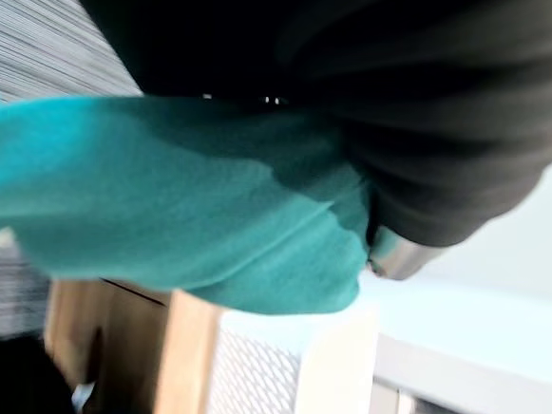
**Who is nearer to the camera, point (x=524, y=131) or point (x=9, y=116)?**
point (x=524, y=131)

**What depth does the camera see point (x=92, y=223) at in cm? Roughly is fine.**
9 centimetres

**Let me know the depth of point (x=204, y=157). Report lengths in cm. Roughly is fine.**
8 centimetres

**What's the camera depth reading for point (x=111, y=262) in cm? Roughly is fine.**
9 centimetres

